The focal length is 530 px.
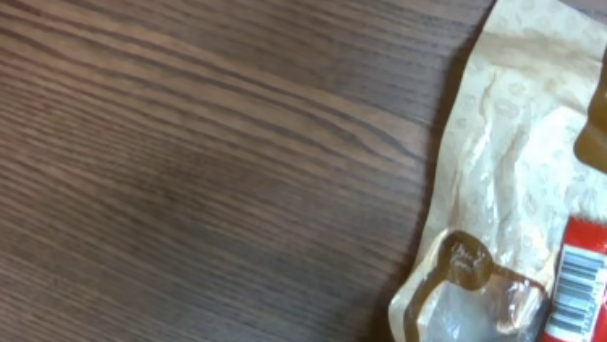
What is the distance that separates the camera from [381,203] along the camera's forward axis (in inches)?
8.62

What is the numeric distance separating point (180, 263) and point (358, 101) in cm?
10.4

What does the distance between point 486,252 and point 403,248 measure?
0.123 feet

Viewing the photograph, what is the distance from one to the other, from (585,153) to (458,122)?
0.149ft

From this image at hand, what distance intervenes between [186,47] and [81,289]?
0.12 m

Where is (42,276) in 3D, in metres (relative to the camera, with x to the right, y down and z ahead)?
(-0.120, 0.048, 0.240)

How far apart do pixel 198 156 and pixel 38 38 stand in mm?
87

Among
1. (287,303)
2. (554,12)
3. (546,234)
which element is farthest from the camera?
(287,303)

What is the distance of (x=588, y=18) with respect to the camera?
0.20 meters

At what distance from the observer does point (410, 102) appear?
0.21 meters

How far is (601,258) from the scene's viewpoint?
0.579 ft

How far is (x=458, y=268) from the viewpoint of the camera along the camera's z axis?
19.7cm

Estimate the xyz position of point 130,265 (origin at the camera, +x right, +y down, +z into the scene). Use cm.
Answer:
(-7.8, 4.2, 23.5)

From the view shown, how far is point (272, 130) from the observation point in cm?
22.2

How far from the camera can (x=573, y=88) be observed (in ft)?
0.62

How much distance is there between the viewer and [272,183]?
0.734 feet

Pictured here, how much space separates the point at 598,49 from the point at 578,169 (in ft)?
0.17

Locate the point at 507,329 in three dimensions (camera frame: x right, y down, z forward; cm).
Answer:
(7.5, 5.8, 18.8)

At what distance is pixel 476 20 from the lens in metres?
0.21

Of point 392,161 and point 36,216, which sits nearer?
point 392,161

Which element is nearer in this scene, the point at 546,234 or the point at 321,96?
the point at 546,234

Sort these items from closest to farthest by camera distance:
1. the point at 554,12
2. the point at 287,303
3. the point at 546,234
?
the point at 546,234 < the point at 554,12 < the point at 287,303

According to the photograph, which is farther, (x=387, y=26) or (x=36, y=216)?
(x=36, y=216)
